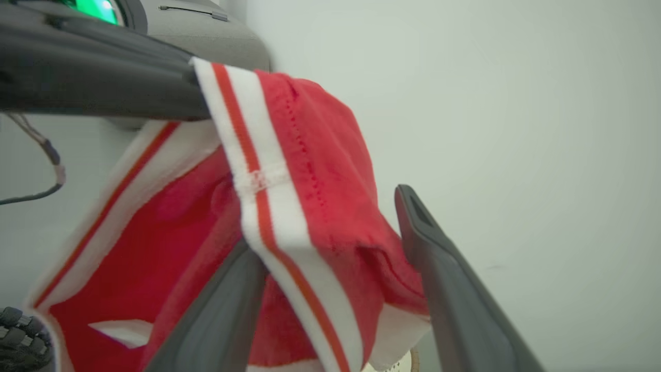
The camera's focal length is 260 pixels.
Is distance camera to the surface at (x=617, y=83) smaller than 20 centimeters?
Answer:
nope
